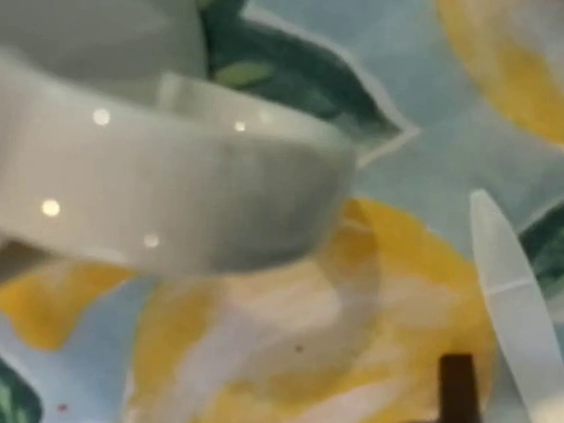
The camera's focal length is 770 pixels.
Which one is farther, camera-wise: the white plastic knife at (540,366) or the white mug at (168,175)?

The white plastic knife is further.

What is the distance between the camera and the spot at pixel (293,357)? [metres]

Roughly 0.164 metres from the viewpoint.

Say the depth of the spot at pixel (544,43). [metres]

It's 0.142 metres away.

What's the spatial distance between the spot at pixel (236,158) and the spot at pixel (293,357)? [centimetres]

Around 8.8 centimetres.

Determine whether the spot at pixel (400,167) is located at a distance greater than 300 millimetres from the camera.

Nope

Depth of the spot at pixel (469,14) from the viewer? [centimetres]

The spot at pixel (469,14) sits about 14.4 centimetres away.

